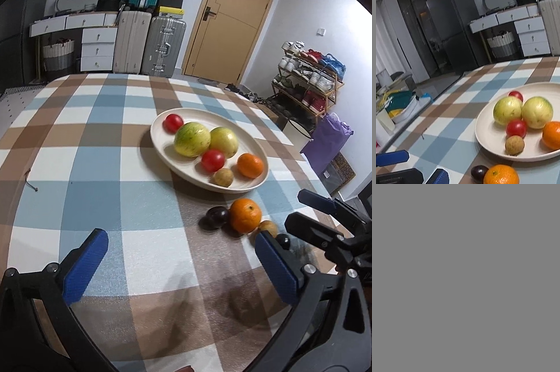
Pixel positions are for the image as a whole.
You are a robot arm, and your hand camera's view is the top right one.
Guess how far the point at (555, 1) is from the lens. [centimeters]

Roughly 131.1 cm from the viewpoint.

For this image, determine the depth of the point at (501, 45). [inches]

About 77.2 in.

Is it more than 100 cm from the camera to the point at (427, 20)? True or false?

true

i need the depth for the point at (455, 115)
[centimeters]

About 39.4 cm from the camera.

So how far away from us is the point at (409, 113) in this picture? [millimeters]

Depth: 858 mm.

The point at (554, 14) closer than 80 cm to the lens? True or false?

false

